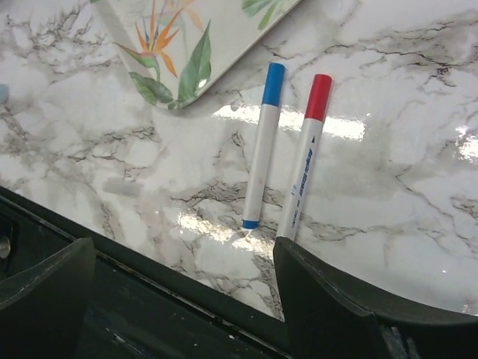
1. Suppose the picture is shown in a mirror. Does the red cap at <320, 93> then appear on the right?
no
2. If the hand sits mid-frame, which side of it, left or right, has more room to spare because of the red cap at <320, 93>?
left
